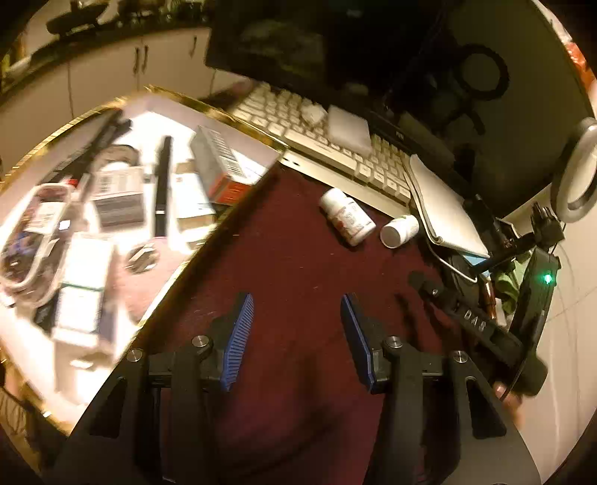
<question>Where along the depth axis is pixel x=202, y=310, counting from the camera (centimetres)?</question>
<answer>15.2 centimetres.</answer>
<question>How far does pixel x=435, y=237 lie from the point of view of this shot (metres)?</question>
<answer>0.264 metres.</answer>
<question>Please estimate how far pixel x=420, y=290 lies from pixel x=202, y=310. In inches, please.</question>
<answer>8.6 inches.</answer>
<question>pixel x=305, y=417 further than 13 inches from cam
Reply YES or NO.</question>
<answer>NO.</answer>
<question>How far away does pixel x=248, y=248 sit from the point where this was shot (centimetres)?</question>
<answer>19.5 centimetres.</answer>
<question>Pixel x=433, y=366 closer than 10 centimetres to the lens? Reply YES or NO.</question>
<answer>YES.</answer>
